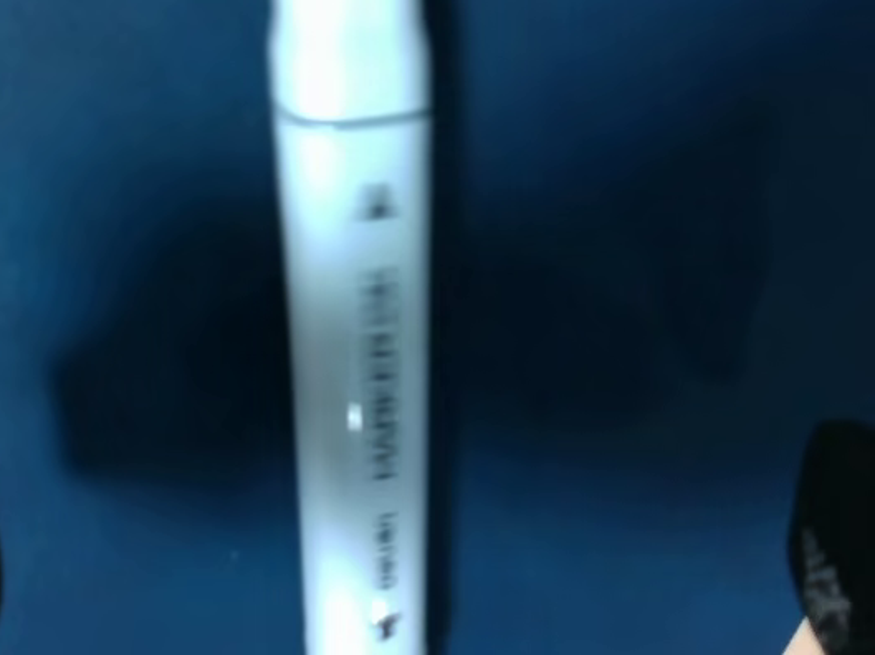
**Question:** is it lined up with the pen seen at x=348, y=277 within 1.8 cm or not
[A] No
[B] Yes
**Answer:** A

